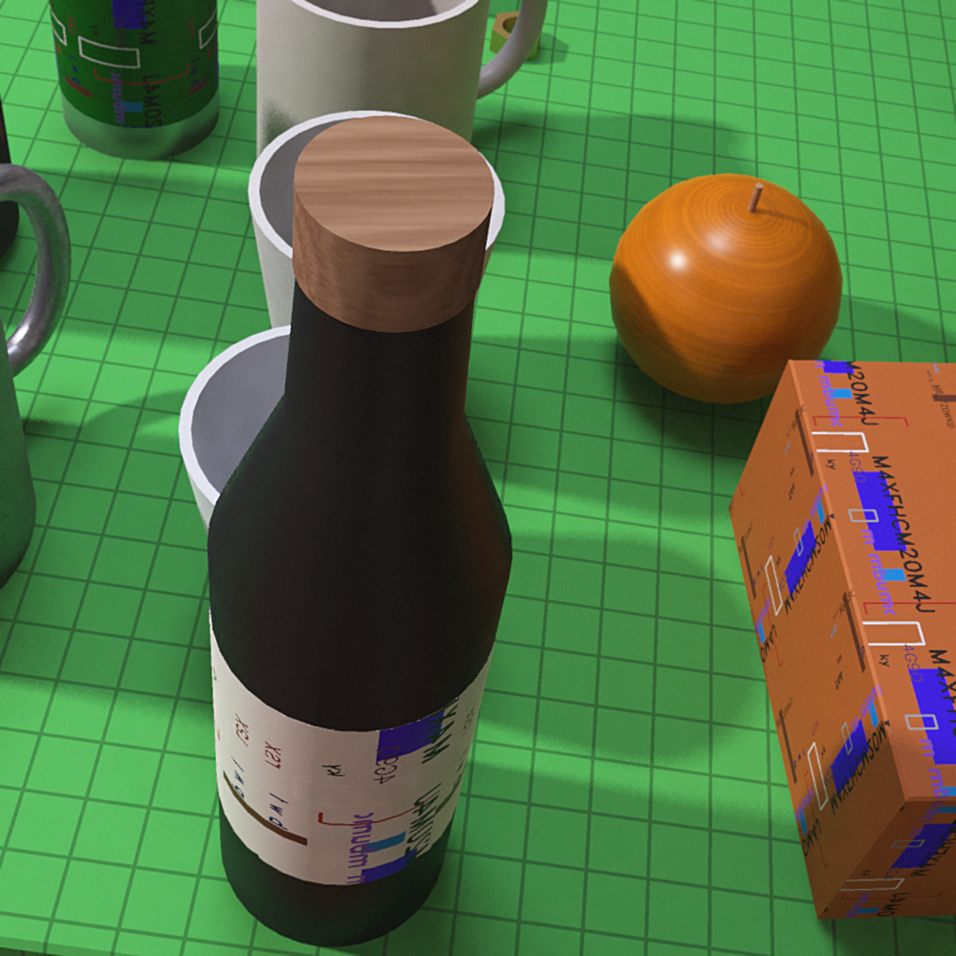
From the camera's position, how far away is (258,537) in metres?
0.278

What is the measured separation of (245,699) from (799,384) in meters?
0.197

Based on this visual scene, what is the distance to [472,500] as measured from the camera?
0.915ft

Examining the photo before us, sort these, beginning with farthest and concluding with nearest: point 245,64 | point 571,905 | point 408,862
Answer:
1. point 245,64
2. point 571,905
3. point 408,862

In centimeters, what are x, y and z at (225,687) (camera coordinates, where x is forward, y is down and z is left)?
(31.7, 4.3, 5.2)

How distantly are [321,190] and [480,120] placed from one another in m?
0.386

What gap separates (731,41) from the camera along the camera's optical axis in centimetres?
64.9

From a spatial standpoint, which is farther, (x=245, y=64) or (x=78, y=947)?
(x=245, y=64)

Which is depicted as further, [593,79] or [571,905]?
[593,79]

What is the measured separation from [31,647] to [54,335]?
120 millimetres

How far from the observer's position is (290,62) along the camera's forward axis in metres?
0.501

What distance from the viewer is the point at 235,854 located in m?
0.376

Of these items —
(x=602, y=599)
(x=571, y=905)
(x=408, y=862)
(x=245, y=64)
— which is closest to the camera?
(x=408, y=862)

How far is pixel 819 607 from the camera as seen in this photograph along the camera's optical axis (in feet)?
1.350

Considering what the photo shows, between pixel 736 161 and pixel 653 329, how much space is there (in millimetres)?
148

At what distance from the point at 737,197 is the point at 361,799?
0.245 metres

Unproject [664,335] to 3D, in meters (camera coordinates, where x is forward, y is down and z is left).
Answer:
(0.481, -0.045, -0.059)

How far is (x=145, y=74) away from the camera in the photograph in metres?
0.533

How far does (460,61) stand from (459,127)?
3.1cm

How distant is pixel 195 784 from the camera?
41.6cm

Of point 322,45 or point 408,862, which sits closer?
point 408,862

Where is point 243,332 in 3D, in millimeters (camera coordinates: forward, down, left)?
(517, -49, 79)

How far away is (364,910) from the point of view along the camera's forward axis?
0.376 meters
